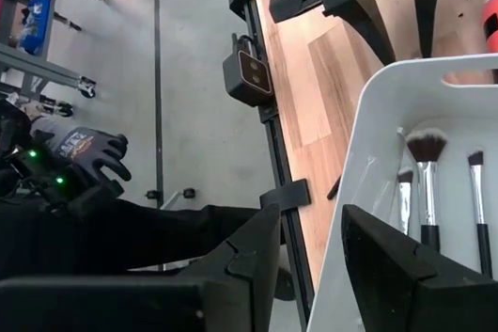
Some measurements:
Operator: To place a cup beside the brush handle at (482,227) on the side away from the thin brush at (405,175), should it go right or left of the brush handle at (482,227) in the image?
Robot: Right
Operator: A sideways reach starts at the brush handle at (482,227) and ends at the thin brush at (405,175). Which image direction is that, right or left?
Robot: Left
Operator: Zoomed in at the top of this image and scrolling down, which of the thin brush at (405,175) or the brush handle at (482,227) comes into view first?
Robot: The thin brush
